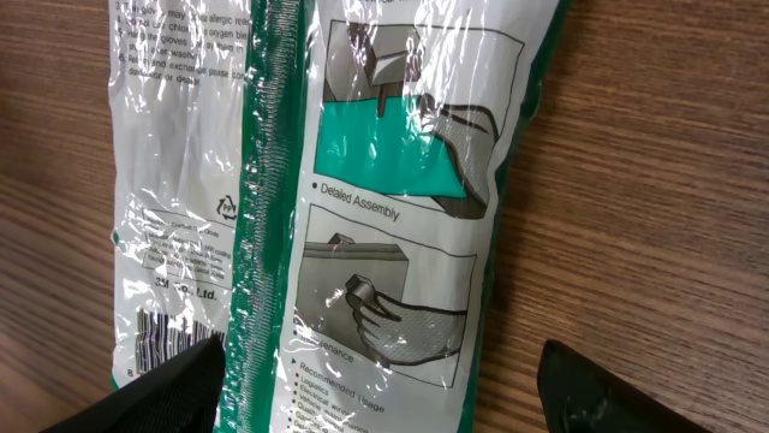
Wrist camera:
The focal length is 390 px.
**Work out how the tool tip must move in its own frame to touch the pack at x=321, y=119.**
0.6 in to the left, 2.0 in up and 1.2 in forward

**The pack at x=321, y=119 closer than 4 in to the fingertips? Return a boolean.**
true

